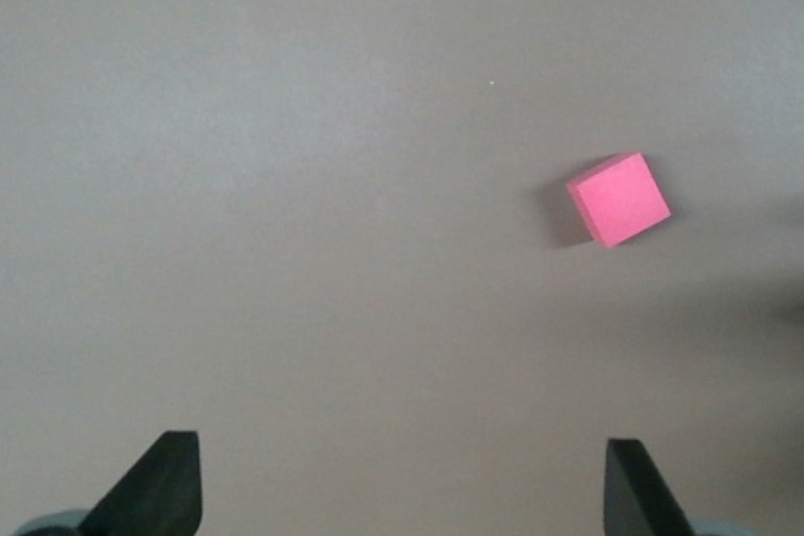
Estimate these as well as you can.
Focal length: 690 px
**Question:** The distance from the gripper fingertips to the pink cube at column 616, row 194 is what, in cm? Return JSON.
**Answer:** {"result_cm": 43.9}

